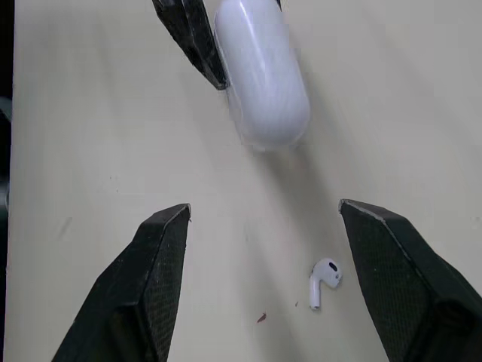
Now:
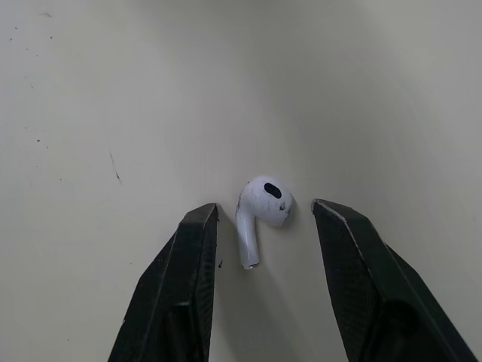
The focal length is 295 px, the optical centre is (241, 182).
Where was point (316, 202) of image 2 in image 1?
on the gripper
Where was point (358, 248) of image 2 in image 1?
on the gripper
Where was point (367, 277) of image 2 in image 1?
on the gripper
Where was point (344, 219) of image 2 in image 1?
on the gripper
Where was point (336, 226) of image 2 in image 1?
on the gripper
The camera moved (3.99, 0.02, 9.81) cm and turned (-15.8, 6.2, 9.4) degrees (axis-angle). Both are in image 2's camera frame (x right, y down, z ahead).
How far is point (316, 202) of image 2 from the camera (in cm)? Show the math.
Same point in image 1: it moves with the camera, so can't triangulate
Estimated depth ≈ 9.7 cm
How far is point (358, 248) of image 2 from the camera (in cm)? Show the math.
Same point in image 1: it moves with the camera, so can't triangulate
Estimated depth ≈ 6.7 cm
